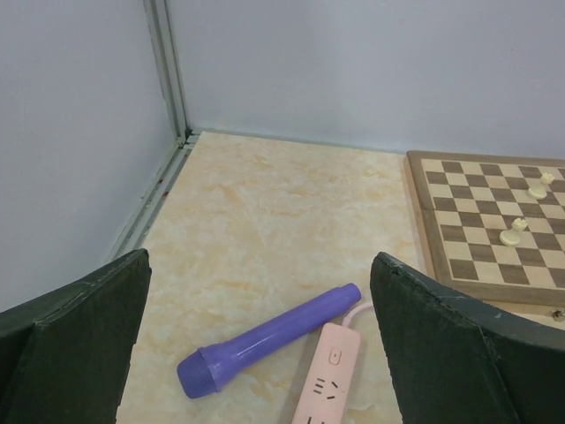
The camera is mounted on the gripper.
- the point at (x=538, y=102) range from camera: 62.5 cm
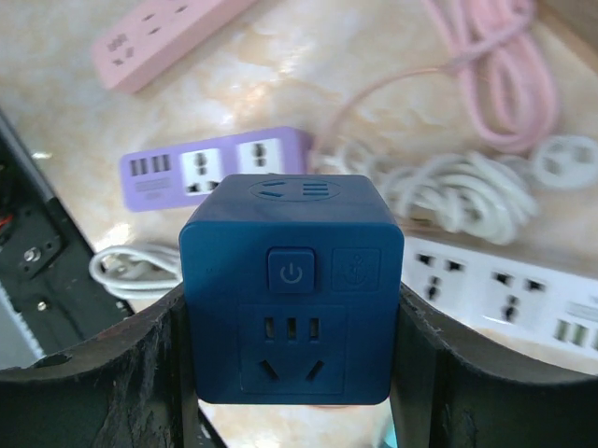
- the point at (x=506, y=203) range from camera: 23.8 cm
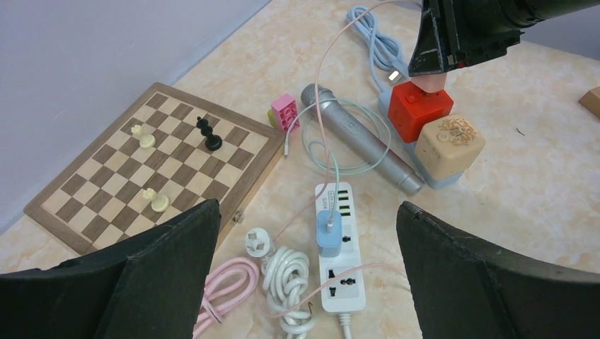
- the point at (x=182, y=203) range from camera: 42.3 cm
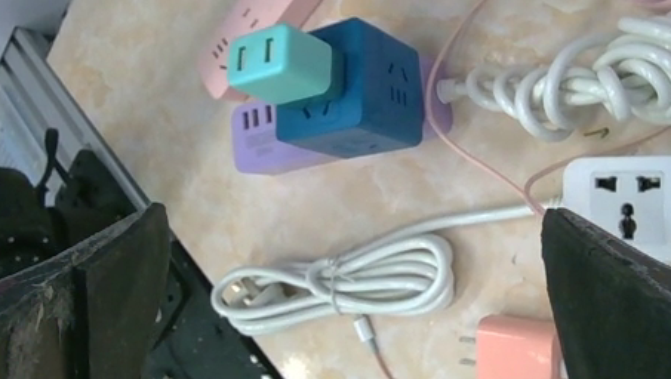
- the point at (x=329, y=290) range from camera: 40.5 cm
